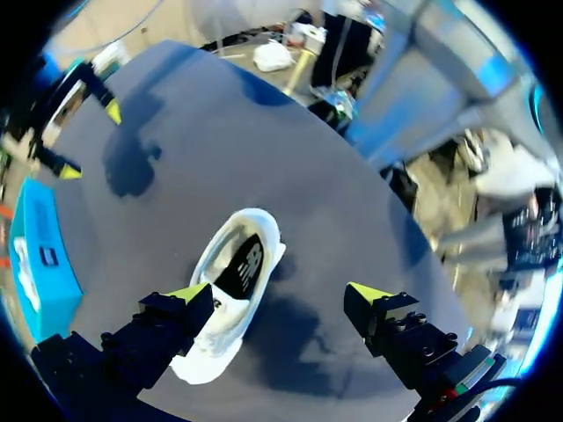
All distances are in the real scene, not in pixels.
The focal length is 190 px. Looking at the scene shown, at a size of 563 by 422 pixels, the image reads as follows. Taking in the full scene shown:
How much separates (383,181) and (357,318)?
0.326 metres

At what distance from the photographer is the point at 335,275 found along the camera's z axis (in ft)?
0.933

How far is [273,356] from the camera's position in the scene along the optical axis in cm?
24.2

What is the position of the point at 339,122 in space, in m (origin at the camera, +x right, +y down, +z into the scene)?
(0.334, -0.518, 0.912)

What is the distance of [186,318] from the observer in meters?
0.068

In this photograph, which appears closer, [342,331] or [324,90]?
[342,331]

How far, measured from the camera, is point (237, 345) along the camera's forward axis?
0.234 metres

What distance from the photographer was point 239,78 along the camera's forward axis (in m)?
0.344

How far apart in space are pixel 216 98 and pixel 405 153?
2.144 feet

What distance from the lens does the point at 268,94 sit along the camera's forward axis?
341mm

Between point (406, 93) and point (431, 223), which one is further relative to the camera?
point (431, 223)

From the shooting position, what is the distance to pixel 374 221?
312mm

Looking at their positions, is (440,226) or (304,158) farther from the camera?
(440,226)

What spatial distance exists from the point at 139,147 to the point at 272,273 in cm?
36.1

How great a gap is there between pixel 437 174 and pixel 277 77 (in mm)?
1840

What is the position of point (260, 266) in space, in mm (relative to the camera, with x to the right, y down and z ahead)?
(-23, 60, 210)

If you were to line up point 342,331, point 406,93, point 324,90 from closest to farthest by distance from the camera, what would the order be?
point 342,331
point 406,93
point 324,90

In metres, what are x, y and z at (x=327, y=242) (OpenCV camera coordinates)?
(0.077, 0.044, 0.294)

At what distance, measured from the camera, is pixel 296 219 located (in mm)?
295

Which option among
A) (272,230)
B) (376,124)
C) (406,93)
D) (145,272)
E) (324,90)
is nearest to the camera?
(272,230)

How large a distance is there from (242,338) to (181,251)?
168 millimetres

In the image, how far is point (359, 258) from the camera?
0.295m

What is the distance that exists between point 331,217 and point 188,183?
24.7 centimetres
